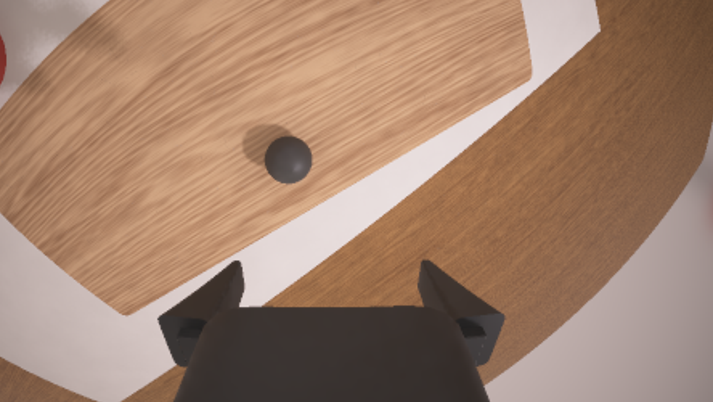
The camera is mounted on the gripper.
**Question:** As seen in the photo, which lies farther from the camera: the ball @ (x=288, y=159) or pixel (x=538, y=139)?
**Answer:** Pixel (x=538, y=139)

**Question:** Tell me how far into the scene pixel (x=471, y=171) sits, measured from the camera.
**Answer:** 1.477 m

**Question:** Please compute the straight-line distance between pixel (x=275, y=98) and pixel (x=471, y=171).
**Answer:** 1.290 m

**Question:** is pixel (x=326, y=129) closer than 0.7 m to the camera
Answer yes or no.
**Answer:** Yes

**Question:** Between pixel (x=516, y=26) and pixel (x=275, y=98), which is further from where the shot was taken?
**Answer:** Pixel (x=516, y=26)

**Question:** distance from camera to pixel (x=227, y=98)?
**Answer:** 0.311 m

**Question:** Quick one: depth of pixel (x=39, y=262)?
**Answer:** 0.309 m

